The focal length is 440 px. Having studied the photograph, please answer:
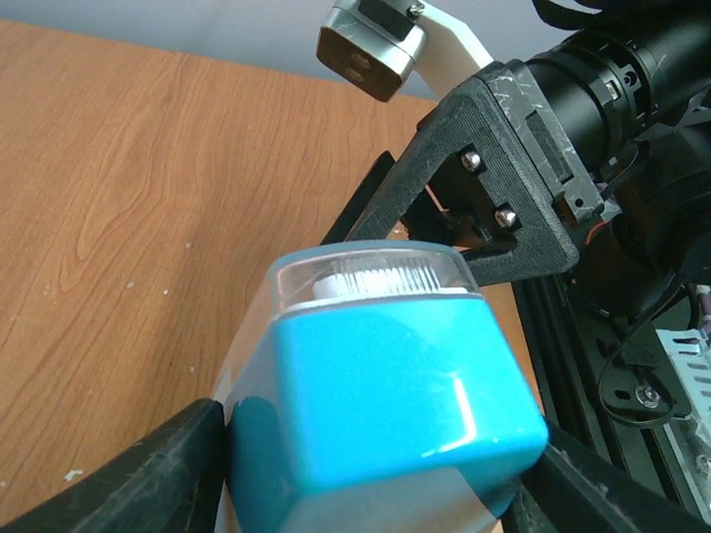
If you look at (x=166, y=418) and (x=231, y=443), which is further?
(x=166, y=418)

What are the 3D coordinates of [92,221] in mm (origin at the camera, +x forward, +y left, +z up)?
(310, 186, 33)

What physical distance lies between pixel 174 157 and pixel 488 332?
356 mm

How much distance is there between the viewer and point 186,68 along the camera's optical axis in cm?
45.3

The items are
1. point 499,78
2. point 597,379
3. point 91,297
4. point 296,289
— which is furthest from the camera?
point 597,379

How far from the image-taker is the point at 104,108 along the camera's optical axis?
389 mm

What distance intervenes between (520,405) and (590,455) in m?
0.013

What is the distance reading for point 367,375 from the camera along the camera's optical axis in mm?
67

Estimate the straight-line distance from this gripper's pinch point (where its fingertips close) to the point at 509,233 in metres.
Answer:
0.082

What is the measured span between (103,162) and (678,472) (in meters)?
0.464

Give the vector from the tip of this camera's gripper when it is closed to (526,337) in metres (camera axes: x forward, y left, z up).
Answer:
(0.226, -0.128, -0.016)

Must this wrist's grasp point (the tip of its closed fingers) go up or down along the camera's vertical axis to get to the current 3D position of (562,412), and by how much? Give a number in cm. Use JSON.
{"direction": "down", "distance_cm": 6.2}

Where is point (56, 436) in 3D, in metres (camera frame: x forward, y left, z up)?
(0.221, 0.152, -0.087)

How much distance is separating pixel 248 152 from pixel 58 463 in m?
0.272

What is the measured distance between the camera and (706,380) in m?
0.321

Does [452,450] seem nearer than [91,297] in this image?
Yes

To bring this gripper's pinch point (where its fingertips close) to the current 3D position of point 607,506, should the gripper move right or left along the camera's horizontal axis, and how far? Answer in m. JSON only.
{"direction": "right", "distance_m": 0.030}

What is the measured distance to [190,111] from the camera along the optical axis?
0.409 meters

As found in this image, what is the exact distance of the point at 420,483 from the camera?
0.211 ft

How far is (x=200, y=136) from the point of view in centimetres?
39.1

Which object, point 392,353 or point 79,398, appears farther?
point 79,398

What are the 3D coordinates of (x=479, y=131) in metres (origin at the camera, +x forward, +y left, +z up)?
(0.133, -0.039, 0.042)

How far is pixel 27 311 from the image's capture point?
0.259m

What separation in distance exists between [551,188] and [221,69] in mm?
430

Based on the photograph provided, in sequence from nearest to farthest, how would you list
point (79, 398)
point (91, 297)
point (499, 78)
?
point (499, 78) → point (79, 398) → point (91, 297)

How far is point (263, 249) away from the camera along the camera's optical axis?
32.4cm
